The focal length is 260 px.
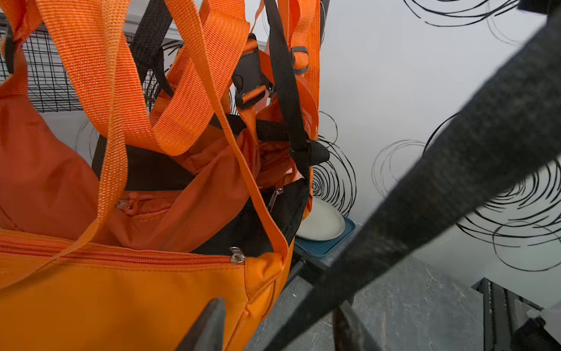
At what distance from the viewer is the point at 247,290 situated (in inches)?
7.45

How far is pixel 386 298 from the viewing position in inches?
22.11

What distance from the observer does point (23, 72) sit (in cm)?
18.3

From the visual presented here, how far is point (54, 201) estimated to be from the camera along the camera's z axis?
208 mm

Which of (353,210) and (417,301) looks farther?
(353,210)

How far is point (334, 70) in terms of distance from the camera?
30.51 inches

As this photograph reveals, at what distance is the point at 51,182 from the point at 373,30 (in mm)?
751

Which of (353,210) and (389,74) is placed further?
(353,210)

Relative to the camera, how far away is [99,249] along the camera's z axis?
183 millimetres

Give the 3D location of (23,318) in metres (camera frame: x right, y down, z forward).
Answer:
(-0.159, 0.082, 0.161)

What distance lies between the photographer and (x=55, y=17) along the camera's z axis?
0.418ft

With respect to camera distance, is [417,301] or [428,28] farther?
[428,28]

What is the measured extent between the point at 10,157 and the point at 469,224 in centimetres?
83.5

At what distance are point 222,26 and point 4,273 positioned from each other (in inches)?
8.61

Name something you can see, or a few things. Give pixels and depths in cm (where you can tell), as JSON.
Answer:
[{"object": "orange bags", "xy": [72, 306], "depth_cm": 17.0}, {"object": "strap", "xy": [471, 151]}]

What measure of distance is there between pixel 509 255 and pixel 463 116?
30.65 inches

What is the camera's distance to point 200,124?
0.692 feet

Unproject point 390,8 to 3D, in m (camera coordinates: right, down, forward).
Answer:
(0.286, -0.408, 0.646)
